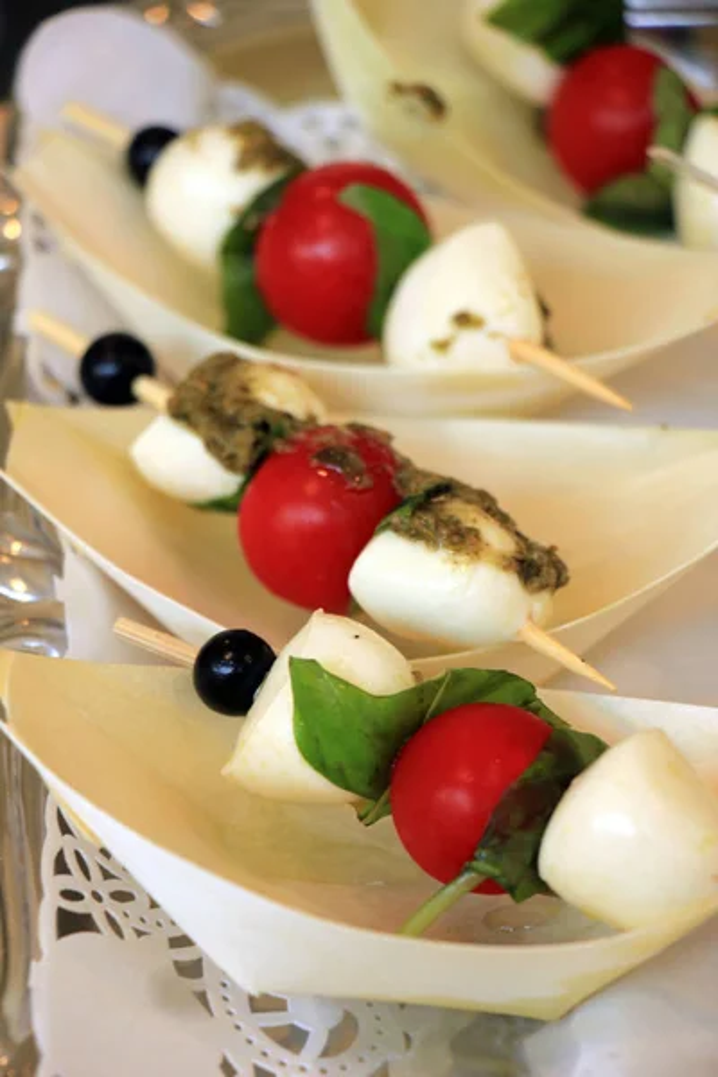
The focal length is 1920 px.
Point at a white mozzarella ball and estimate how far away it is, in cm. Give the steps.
Location: (446, 589)
Opposite edges: (350, 575), (550, 605)
Span in the image = √((550 - 350)² + (605 - 575)²) = 202 px
Real span ≈ 3.2 cm
Depth = focal length × real span / span in the image = 1920 × 3.2 / 202 = 30.4 cm
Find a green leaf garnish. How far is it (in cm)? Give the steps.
Location: (390, 720)
Opposite edges: (297, 738), (534, 695)
Span in the image = √((534 - 297)² + (738 - 695)²) = 241 px
Real span ≈ 3.5 cm
Depth = focal length × real span / span in the image = 1920 × 3.5 / 241 = 27.9 cm
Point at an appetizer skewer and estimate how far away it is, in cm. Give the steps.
Location: (347, 259)
Opposite edges: (72, 113), (627, 404)
Span in the image = √((627 - 72)² + (404 - 113)²) = 627 px
Real span ≈ 12.2 cm
Depth = focal length × real span / span in the image = 1920 × 12.2 / 627 = 37.4 cm
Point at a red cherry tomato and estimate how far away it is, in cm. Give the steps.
Location: (460, 781)
Opposite edges: (413, 858), (505, 704)
Span in the image = √((505 - 413)² + (858 - 704)²) = 179 px
Real span ≈ 2.6 cm
Depth = focal length × real span / span in the image = 1920 × 2.6 / 179 = 27.9 cm
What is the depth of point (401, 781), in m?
0.279
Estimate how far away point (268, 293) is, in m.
0.385
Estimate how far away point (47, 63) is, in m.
0.438
